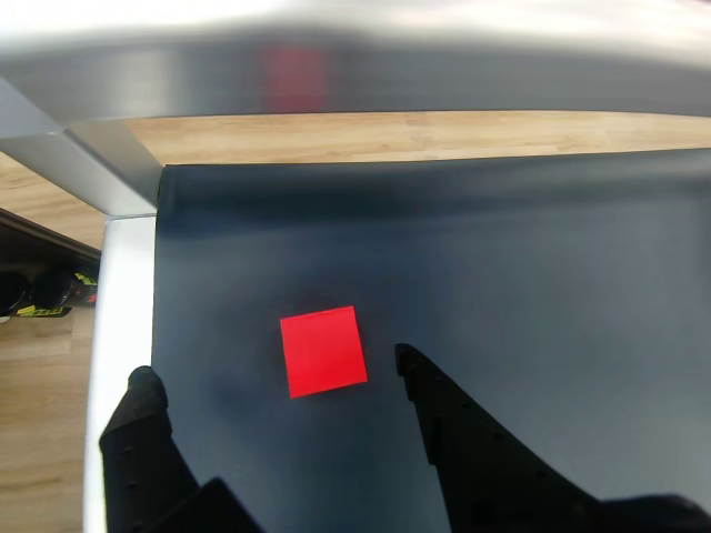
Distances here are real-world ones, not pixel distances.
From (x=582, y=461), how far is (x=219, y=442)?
0.697 feet

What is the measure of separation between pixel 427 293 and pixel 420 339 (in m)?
0.029

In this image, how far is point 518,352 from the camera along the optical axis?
0.172 meters

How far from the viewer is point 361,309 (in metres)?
0.170

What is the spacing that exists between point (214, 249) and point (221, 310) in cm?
3.8

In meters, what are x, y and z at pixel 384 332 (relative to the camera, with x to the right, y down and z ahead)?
(0.023, 0.041, 0.168)

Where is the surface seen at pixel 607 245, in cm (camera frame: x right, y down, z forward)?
(18.3, -1.4, 19.1)

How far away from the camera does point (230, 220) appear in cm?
17.5

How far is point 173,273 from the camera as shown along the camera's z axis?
16.6cm

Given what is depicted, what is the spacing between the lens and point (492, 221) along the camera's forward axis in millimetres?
189

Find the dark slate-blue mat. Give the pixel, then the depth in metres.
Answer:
(533, 268), 0.184 metres

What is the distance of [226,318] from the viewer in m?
0.163

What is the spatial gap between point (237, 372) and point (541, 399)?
0.183m

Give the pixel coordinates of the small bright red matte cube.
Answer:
[323, 351]

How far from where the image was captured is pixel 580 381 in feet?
0.559

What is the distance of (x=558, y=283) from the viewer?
183mm
